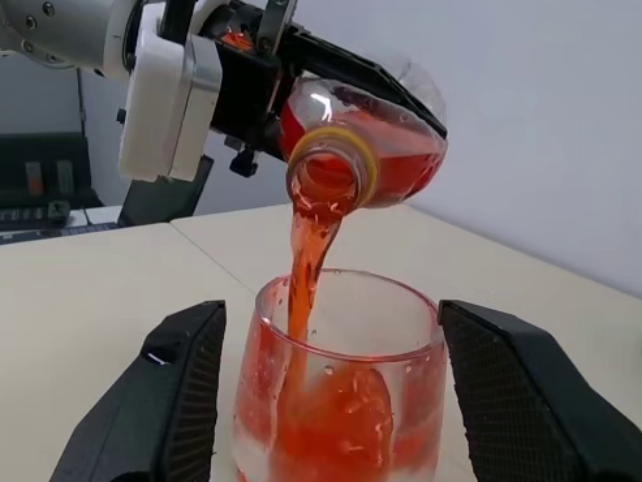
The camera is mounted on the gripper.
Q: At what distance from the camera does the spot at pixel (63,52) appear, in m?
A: roughly 0.234m
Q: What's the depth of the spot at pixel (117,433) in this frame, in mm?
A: roughly 61mm
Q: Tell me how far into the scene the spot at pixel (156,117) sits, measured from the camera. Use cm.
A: roughly 17.4cm
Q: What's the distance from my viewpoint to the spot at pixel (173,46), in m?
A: roughly 0.168m
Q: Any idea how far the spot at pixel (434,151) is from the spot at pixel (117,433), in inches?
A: roughly 6.7in
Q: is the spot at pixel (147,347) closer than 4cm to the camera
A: no
